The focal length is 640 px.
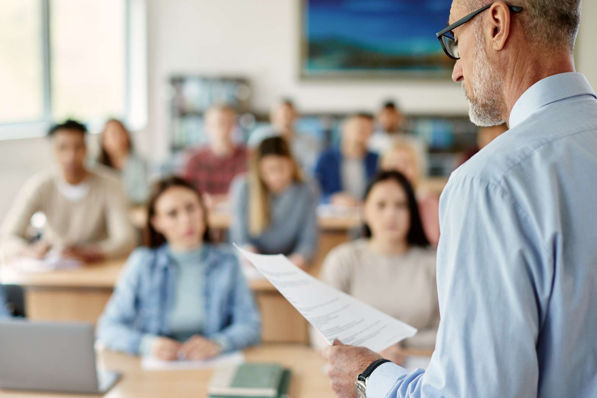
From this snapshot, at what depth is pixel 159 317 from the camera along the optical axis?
2.58 metres

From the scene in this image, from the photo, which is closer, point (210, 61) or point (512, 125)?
point (512, 125)

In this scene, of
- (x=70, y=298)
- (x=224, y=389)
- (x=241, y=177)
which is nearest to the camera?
(x=224, y=389)

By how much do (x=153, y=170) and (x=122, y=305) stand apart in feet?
15.7

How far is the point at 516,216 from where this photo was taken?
888 millimetres

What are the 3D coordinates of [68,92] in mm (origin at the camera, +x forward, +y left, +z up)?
(6730, 2409, 1121)

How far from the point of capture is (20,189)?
542cm

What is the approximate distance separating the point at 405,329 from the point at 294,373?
0.96 meters

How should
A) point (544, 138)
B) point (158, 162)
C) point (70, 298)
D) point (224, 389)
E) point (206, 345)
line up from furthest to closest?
1. point (158, 162)
2. point (70, 298)
3. point (206, 345)
4. point (224, 389)
5. point (544, 138)

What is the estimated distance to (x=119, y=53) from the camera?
7.80 metres

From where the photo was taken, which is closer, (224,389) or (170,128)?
(224,389)

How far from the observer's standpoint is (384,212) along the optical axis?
9.04ft

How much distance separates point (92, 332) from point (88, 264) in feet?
6.12

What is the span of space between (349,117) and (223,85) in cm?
156

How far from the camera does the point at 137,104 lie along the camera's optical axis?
8.02 m

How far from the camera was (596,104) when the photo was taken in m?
1.01

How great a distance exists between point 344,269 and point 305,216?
1.29 meters

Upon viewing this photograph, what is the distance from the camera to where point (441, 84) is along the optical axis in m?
7.86

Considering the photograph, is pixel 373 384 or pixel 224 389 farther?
pixel 224 389

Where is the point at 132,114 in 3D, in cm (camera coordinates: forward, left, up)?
(801, 207, 105)

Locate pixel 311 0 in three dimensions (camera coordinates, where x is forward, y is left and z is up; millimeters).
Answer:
(7794, -156, 2397)

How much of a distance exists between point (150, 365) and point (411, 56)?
6393 millimetres

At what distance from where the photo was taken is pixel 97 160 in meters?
5.73
